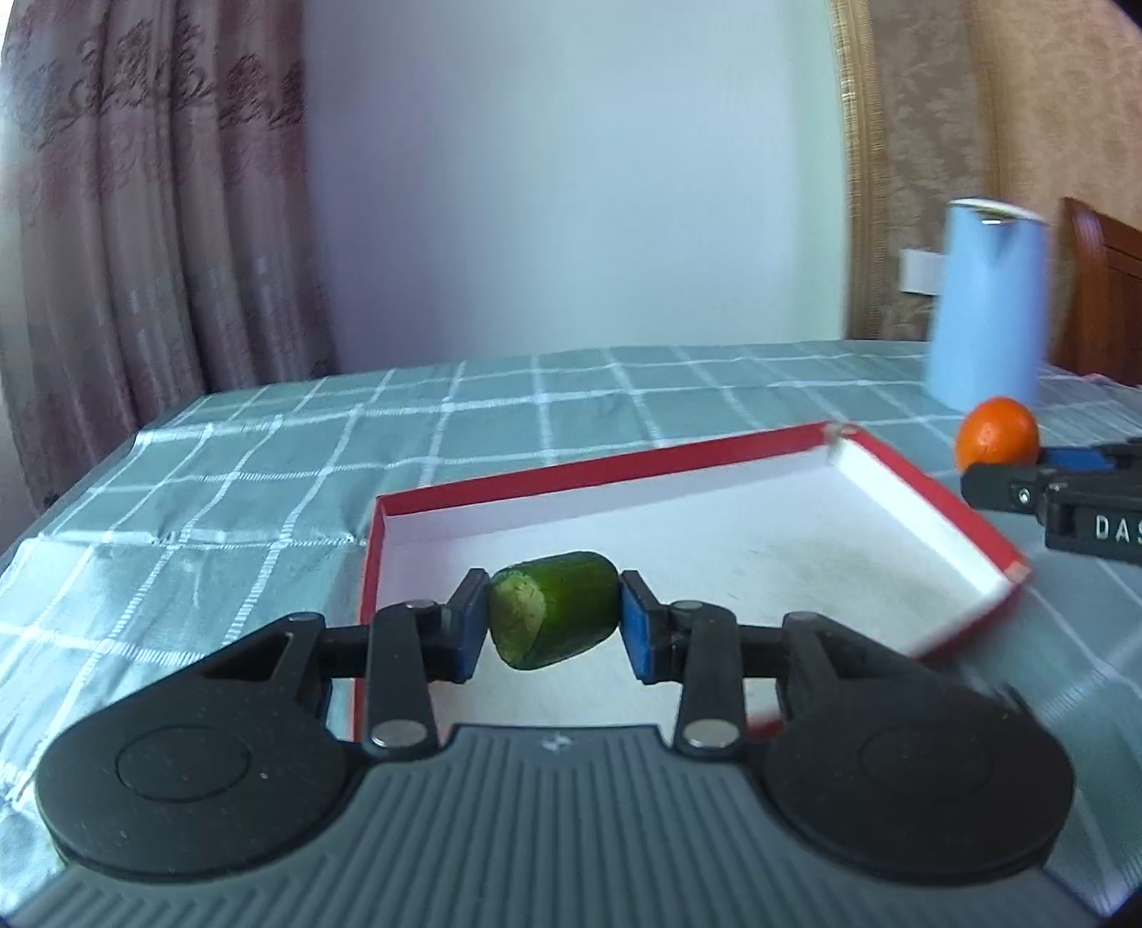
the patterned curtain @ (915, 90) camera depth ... 0.70m
